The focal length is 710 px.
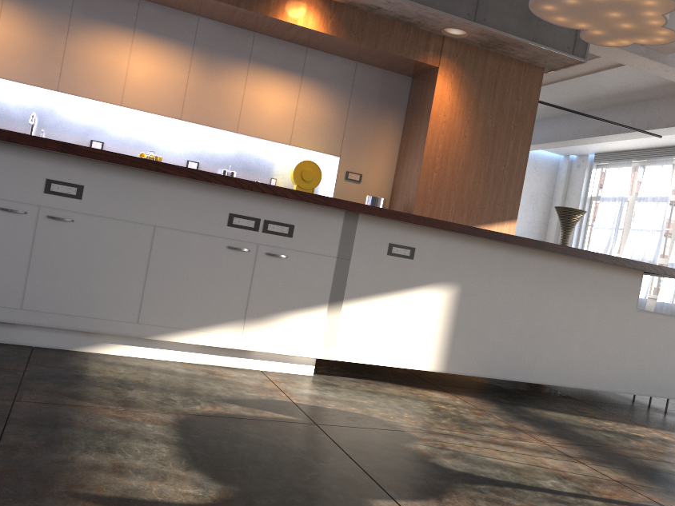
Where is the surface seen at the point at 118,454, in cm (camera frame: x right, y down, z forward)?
(-64, 59, 211)

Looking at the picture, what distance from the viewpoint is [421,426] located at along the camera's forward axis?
3112 mm

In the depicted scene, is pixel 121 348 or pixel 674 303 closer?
pixel 121 348

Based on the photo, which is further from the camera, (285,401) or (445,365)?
(445,365)

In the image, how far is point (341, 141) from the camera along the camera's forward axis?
258 inches

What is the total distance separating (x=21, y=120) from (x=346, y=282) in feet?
11.7

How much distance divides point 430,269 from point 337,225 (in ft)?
2.02

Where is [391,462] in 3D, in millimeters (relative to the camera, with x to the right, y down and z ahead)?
(192, 740, 2489)

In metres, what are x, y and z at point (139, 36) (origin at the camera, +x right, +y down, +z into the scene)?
(-1.63, -1.79, 5.92)

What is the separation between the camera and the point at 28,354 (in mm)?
3209

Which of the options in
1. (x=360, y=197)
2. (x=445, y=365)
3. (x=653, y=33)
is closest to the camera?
(x=445, y=365)

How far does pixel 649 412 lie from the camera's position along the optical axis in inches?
181

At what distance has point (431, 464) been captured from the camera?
8.34 feet

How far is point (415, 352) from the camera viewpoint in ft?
13.1

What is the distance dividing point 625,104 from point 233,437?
11.2 metres

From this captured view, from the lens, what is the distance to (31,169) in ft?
10.8

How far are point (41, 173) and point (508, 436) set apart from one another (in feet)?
8.06

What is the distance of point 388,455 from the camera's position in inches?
101

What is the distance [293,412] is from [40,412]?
1001 mm

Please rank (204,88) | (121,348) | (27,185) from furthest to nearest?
(204,88) → (121,348) → (27,185)

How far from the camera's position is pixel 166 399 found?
2.84 metres

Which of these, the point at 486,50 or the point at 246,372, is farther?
the point at 486,50

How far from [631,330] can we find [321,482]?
120 inches
